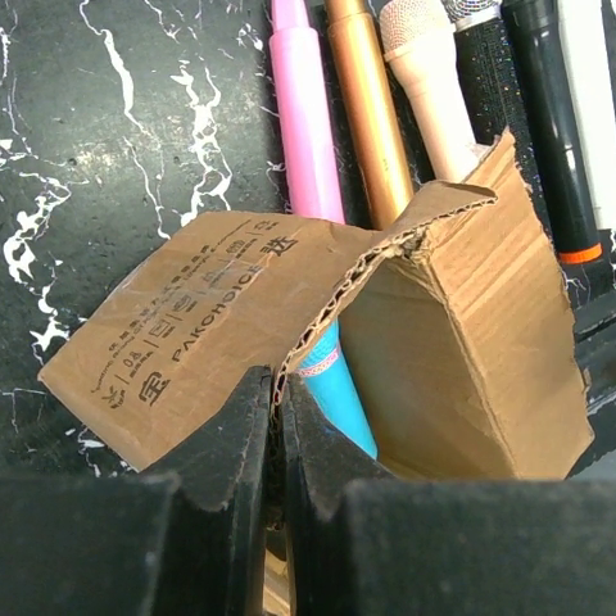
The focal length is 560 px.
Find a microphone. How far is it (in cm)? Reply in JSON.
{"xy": [558, 182], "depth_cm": 43.6}
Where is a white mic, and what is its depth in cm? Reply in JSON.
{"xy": [415, 26], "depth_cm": 36.6}
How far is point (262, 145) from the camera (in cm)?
37.8
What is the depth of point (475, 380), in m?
0.27
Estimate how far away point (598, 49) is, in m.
0.42
